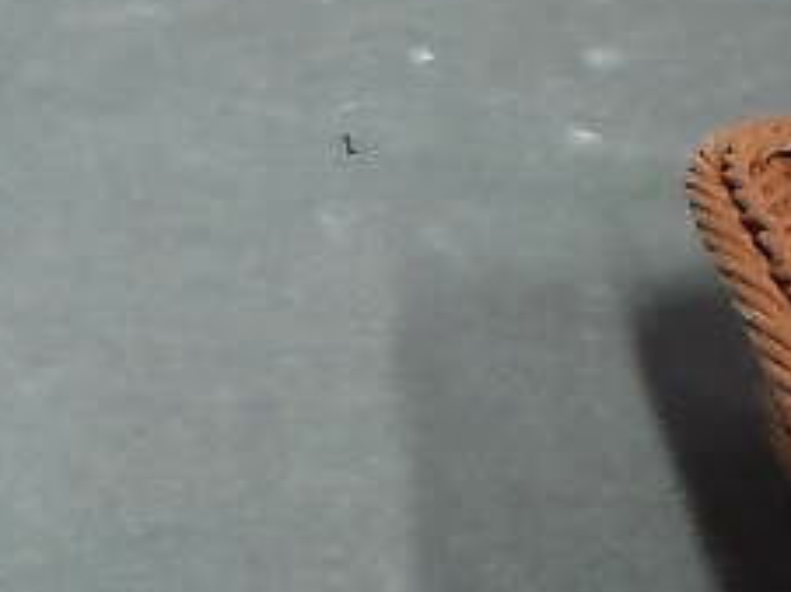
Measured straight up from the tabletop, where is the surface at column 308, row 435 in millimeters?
0 millimetres
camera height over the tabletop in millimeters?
211 millimetres
